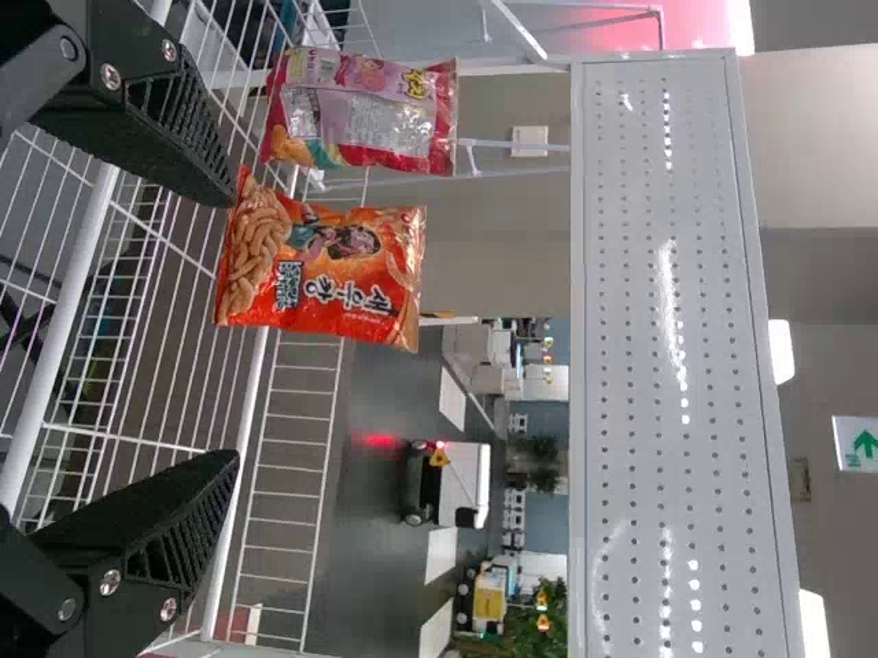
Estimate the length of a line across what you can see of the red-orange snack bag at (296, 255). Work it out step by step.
Actual span ~ 20.1 cm
Opposite edges: (224, 245), (421, 273)
Apparent span = sqrt((421 - 224)**2 + (273 - 245)**2) = 199 px
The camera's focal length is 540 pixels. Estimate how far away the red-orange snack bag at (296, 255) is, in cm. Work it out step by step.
Distance = focal length * actual span / apparent span = 540 * 20.1 / 199 = 54.5 cm
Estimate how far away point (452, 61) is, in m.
0.672
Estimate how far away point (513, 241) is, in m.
1.716
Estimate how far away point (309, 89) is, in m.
0.598
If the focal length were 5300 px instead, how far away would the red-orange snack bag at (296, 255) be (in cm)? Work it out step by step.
Distance = focal length * actual span / apparent span = 5300 * 20.1 / 199 = 535.3 cm
